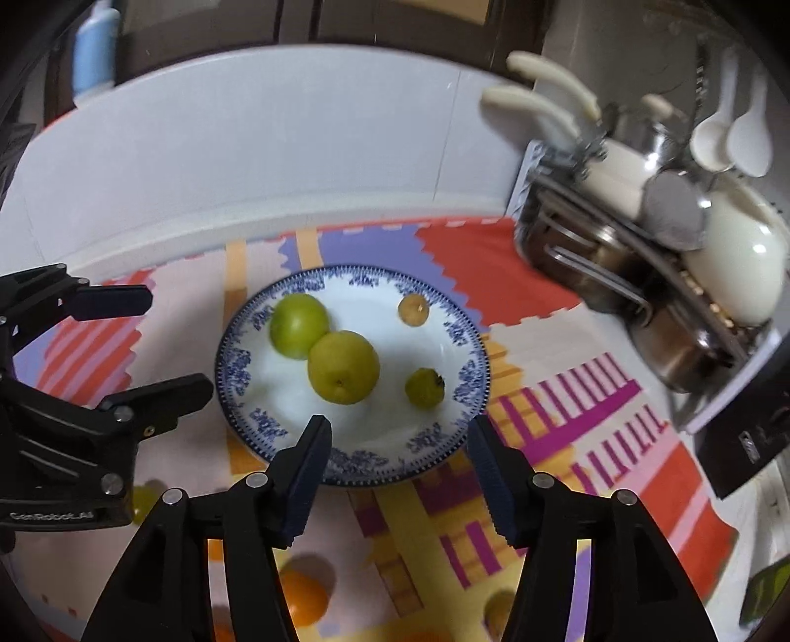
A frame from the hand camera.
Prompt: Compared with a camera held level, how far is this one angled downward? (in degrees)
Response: 43

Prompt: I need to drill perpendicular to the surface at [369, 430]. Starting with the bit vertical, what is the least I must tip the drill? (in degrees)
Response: 8

